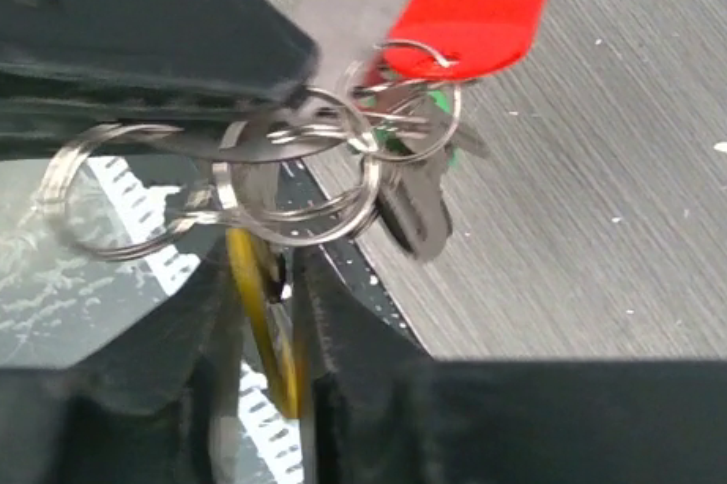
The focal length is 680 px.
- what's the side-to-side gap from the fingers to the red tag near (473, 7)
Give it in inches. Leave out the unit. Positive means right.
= 1.4
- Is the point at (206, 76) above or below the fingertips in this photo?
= above
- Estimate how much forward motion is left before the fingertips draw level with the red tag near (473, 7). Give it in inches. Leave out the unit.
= 0.4
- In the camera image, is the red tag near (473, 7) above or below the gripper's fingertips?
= above
